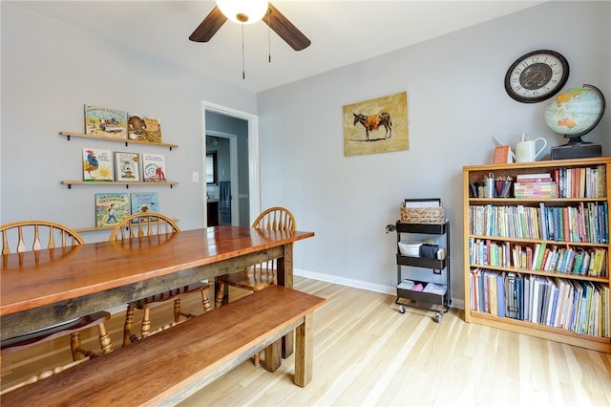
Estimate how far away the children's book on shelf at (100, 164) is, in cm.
237.9
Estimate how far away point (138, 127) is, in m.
2.61
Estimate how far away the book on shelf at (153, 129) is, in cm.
272.3
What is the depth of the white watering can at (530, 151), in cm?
194.9
